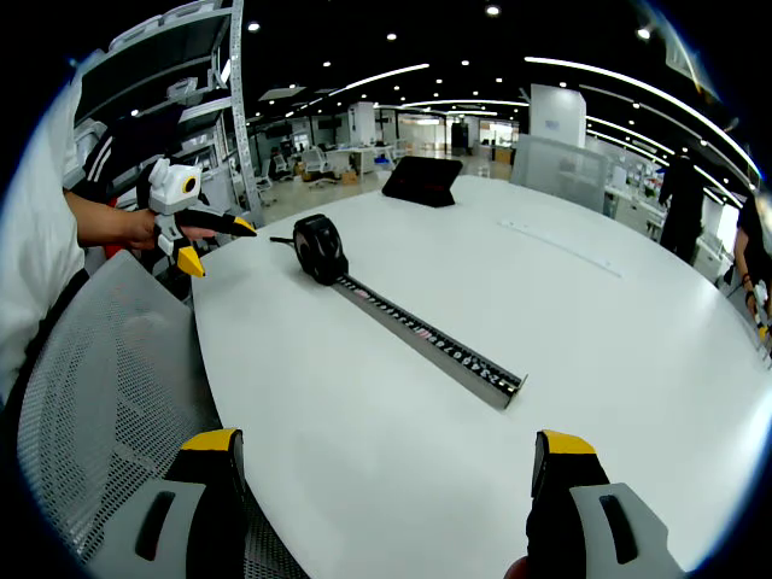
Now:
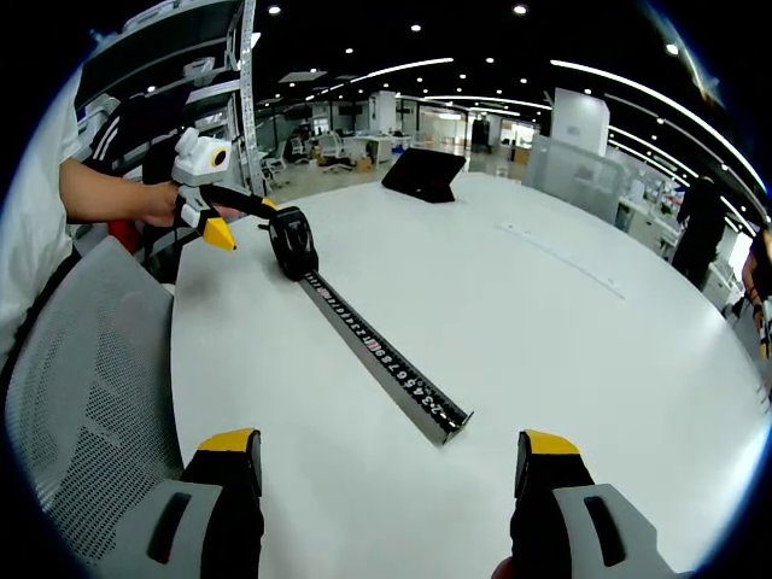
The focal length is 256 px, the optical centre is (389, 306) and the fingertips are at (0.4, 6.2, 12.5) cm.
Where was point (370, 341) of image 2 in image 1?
[421, 331]
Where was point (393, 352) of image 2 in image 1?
[444, 337]
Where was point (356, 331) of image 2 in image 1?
[405, 323]
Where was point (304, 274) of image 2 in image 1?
[336, 278]
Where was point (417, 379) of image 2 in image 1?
[472, 356]
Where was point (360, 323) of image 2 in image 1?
[405, 316]
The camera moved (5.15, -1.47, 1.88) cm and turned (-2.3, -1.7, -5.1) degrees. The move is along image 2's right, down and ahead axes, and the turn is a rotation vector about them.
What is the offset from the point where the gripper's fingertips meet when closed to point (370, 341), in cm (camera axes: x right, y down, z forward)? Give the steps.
Match in image 1: (421, 331)
Lens distortion: small
Without the rotation = (421, 331) rotated by (2.3, 1.7, 5.1) degrees = (427, 324)
Disparity in x = 427 − 370 = 57 px
Pixels from centre = 427 − 389 = 38 px
Depth = (focal length × move right − pixels from centre × move ahead) / disparity = (256 × 5.15 − 38 × 1.88) / 57 = (1318.4 − 71.44) / 57 = 1246.96 / 57 = 21.9 cm
Right of the camera = (x − centre x) × depth / focal length = (370 − 389) × 21.9 / 256 = -1.6 cm
Down from the camera = (y − centre y) × depth / focal length = (341 − 306) × 21.9 / 256 = 3.0 cm
Offset = (right, down, depth) − fingertips = (-1.6, 3.0, 21.9) − (0.4, 6.2, 12.5) = (-2.0, -3.2, 9.4) cm
Would closing now pinch that exact spot? no
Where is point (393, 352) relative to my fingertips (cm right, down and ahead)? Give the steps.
Match in image 1: (444, 337)
Lens distortion: small
Without the rotation = (444, 337) rotated by (2.3, 1.7, 5.1) degrees = (449, 332)
Disparity in x = 449 − 393 = 56 px
Pixels from centre = 449 − 389 = 60 px
Depth = (focal length × move right − pixels from centre × move ahead) / disparity = (256 × 5.15 − 60 × 1.88) / 56 = (1318.4 − 112.8) / 56 = 1205.6 / 56 = 21.5 cm
Right of the camera = (x − centre x) × depth / focal length = (393 − 389) × 21.5 / 256 = 0.3 cm
Down from the camera = (y − centre y) × depth / focal length = (352 − 306) × 21.5 / 256 = 3.9 cm
Offset = (right, down, depth) − fingertips = (0.3, 3.9, 21.5) − (0.4, 6.2, 12.5) = (-0.1, -2.3, 9.0) cm
Would closing now pinch that exact spot? no
